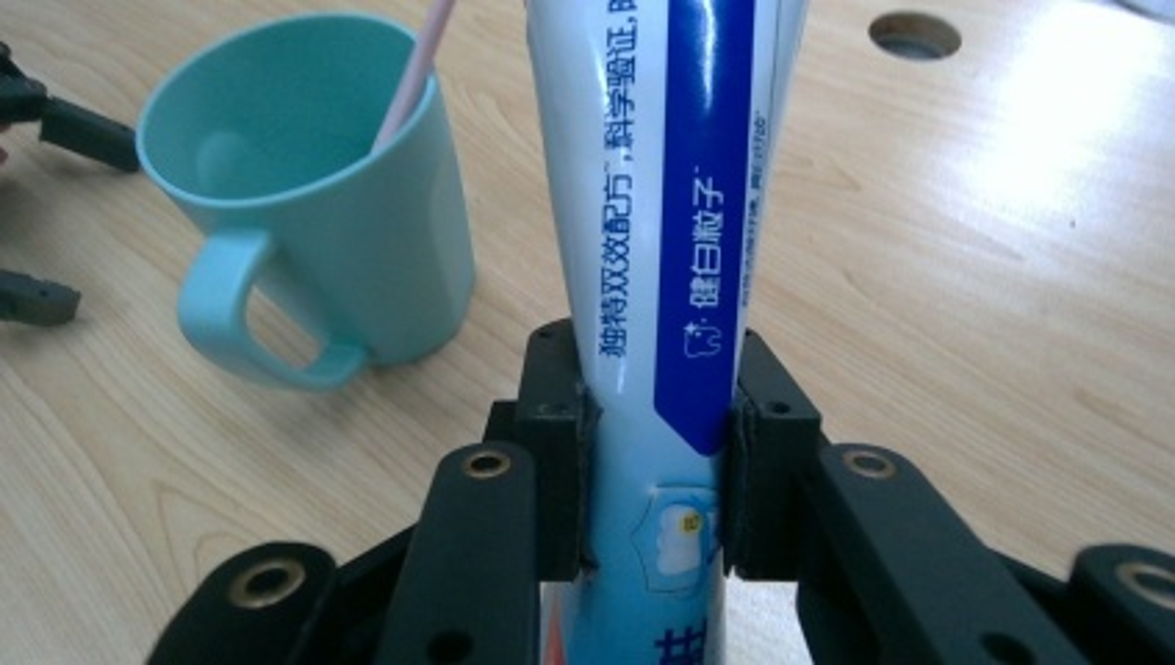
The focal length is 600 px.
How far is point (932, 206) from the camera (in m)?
0.269
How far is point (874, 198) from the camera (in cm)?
27.3
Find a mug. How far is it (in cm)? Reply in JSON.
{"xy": [320, 195], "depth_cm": 15.4}
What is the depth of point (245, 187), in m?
0.211
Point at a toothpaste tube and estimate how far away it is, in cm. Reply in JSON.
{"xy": [666, 250], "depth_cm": 7.6}
